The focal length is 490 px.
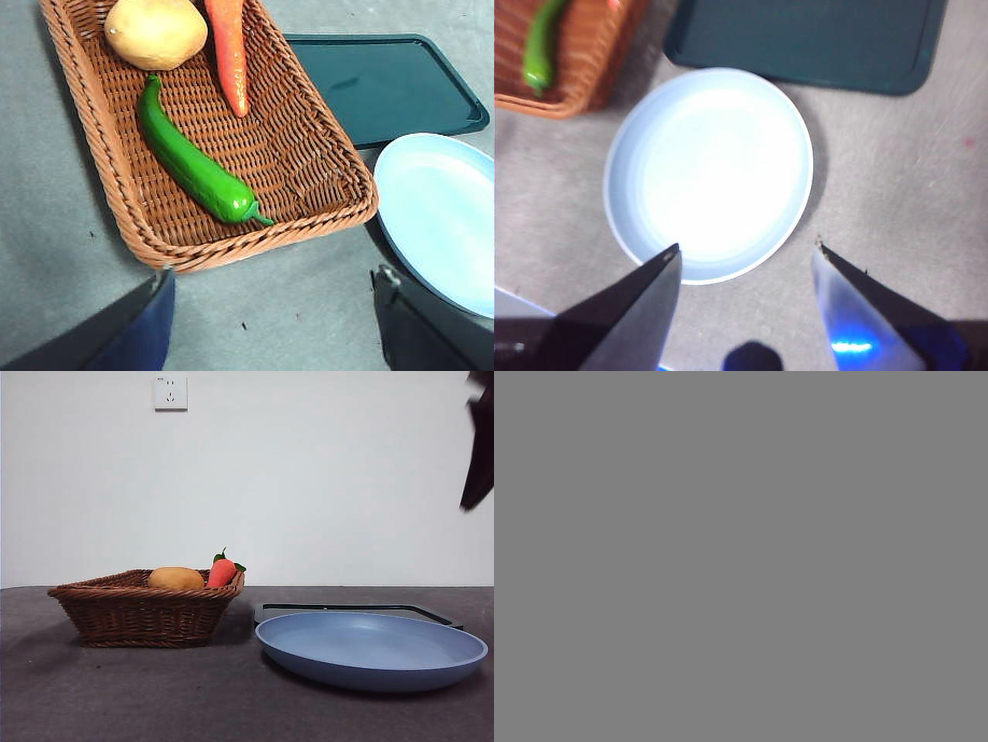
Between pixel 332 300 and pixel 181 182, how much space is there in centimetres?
14.4

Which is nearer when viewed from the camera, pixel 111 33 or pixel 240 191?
pixel 240 191

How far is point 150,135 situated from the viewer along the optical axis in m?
0.37

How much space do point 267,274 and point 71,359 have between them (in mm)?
286

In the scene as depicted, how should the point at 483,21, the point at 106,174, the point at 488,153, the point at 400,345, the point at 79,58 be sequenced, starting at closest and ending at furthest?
the point at 400,345
the point at 106,174
the point at 79,58
the point at 488,153
the point at 483,21

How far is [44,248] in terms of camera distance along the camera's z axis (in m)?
0.33

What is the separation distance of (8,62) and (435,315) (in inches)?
15.97

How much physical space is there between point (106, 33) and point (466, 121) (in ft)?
1.33

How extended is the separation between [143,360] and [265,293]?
25.6 cm

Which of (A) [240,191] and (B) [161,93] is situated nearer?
(A) [240,191]

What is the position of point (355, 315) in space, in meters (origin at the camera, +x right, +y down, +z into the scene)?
(0.083, 0.099, 0.369)

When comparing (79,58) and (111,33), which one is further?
(111,33)

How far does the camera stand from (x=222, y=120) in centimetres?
42.6

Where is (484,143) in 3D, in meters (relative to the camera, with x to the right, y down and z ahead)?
(0.276, -0.048, 0.555)

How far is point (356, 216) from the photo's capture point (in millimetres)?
348

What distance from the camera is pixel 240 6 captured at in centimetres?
44.4

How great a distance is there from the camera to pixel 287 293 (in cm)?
36.2

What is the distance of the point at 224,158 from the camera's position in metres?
0.40

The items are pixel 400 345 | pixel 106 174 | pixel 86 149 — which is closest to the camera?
pixel 400 345

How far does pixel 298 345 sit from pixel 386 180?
19.6cm

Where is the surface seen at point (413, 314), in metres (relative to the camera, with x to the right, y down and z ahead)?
(0.034, 0.027, 0.099)

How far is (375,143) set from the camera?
479 millimetres

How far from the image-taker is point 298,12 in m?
0.59
